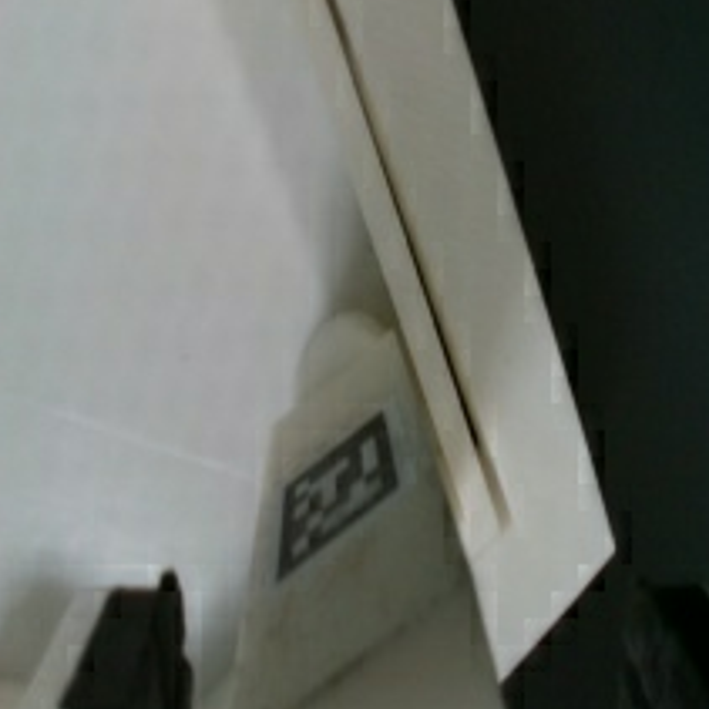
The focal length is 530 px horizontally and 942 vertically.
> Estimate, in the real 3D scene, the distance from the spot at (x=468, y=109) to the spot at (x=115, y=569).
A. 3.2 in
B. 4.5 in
B
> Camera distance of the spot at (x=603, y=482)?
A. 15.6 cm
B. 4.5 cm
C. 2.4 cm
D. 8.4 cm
A
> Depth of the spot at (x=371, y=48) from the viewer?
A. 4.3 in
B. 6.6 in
A
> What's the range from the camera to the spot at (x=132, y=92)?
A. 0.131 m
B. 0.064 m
A
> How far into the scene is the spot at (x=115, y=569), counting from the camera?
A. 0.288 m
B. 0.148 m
B
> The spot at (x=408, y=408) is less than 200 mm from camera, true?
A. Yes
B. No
A
